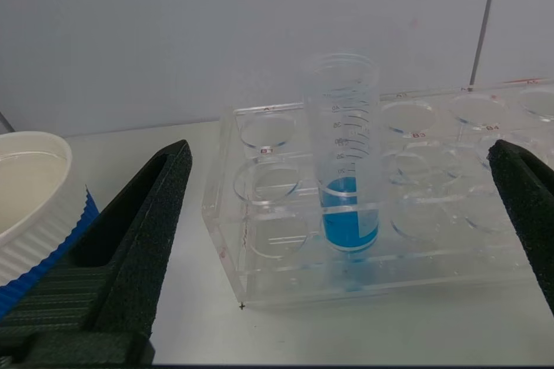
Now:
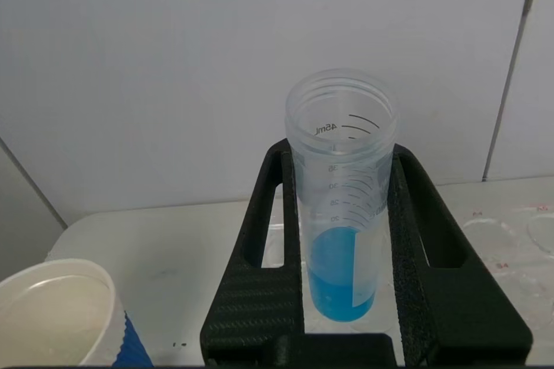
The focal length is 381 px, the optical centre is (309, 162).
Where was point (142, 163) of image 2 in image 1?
[110, 76]
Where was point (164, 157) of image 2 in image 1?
[134, 68]
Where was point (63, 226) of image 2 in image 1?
hidden
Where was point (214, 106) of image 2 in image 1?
[185, 2]
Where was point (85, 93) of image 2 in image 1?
out of view
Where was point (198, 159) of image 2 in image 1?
[171, 70]
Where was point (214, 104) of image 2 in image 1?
[186, 1]
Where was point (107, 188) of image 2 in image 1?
[74, 107]
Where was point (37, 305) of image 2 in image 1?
out of view
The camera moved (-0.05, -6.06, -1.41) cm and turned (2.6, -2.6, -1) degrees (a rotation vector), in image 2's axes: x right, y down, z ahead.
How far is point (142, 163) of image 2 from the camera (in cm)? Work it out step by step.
Same point in image 1: (110, 76)
Lens distortion: small
Without the rotation = (110, 76) rotated by (-2.6, 2.6, 1) degrees = (135, 92)
Disparity in y = 92 - 163 = -71 px
Pixels from centre = 92 - 162 = -70 px
Depth = (focal length · move down - pixels from centre · move ahead) / disparity = (381 · (-6.06) - (-70) · (-1.41)) / (-71) = (-2308.86 - 98.7) / (-71) = -2407.56 / (-71) = 33.9 cm
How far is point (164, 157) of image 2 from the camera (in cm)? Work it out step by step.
Same point in image 1: (134, 68)
Lens distortion: small
Without the rotation = (134, 68) rotated by (-2.6, 2.6, 1) degrees = (158, 85)
Disparity in y = 85 - 157 = -72 px
Pixels from centre = 85 - 162 = -77 px
Depth = (focal length · move down - pixels from centre · move ahead) / disparity = (381 · (-6.06) - (-77) · (-1.41)) / (-72) = (-2308.86 - 108.57) / (-72) = -2417.43 / (-72) = 33.6 cm
